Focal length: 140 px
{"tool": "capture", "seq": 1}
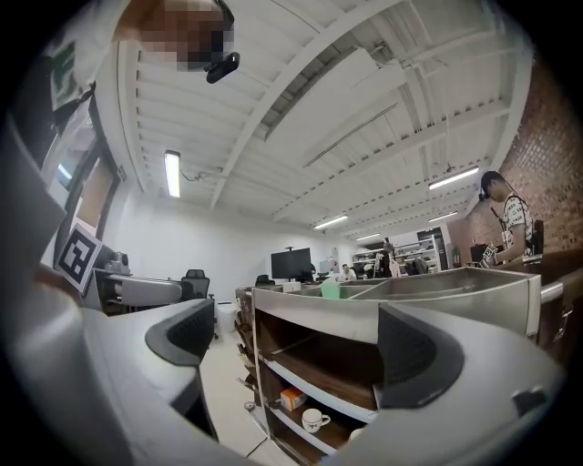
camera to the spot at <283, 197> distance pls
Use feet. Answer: 11.1
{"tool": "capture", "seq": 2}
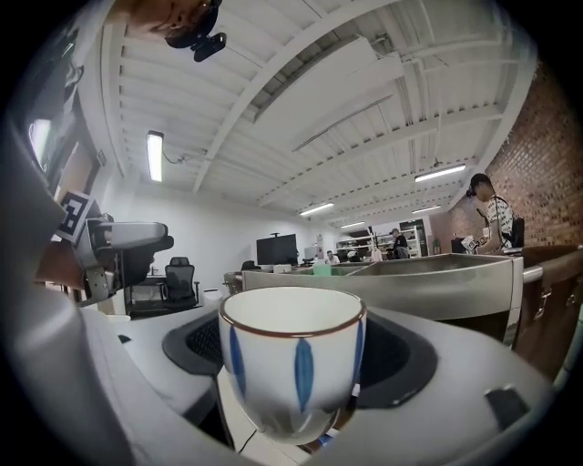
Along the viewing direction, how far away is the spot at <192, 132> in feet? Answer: 4.8
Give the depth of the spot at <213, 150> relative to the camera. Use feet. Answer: 5.8
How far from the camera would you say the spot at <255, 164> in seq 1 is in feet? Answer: 7.2
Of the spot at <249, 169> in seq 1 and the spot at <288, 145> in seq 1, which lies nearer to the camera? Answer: spot at <288, 145> in seq 1
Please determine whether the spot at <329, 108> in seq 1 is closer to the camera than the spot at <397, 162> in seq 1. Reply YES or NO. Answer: YES.
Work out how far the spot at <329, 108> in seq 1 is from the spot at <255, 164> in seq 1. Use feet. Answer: 5.0
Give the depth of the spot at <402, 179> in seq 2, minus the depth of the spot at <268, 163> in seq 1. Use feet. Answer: 2.7
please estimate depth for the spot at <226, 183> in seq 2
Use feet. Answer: 9.8
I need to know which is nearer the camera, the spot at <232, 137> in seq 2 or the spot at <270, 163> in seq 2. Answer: spot at <232, 137> in seq 2
